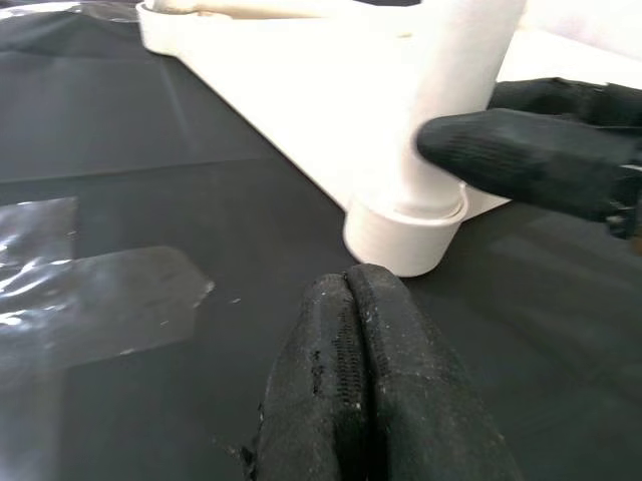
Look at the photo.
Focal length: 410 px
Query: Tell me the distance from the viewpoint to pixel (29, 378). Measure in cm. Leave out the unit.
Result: 13.7
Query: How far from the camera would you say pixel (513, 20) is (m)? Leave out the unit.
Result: 0.132
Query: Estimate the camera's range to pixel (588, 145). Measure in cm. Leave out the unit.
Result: 11.7
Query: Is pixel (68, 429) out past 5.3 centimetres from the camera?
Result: Yep
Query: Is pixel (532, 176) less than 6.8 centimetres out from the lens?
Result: Nope
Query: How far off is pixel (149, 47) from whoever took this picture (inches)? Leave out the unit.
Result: 14.8
